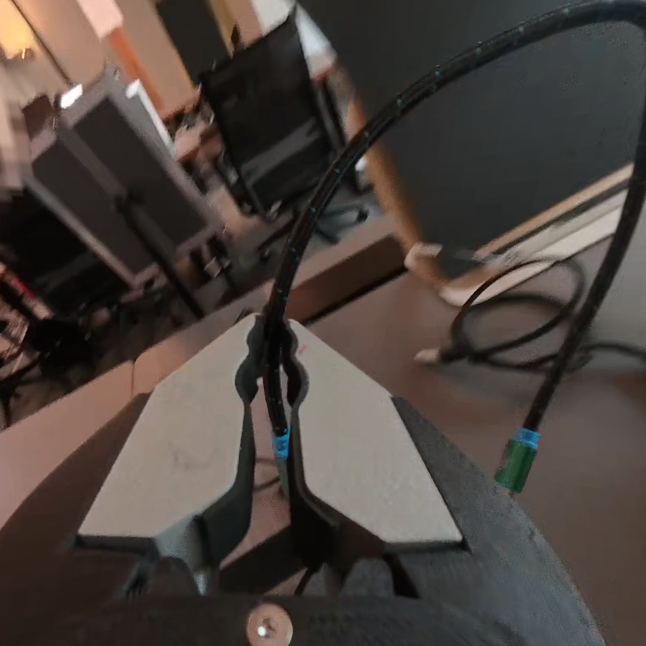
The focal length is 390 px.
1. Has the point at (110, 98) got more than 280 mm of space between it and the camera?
Yes.
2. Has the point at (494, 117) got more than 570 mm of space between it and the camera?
No.
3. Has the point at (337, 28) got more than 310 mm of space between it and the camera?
Yes.
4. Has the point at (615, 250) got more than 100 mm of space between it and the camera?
Yes.
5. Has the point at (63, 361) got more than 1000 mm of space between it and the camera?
Yes.
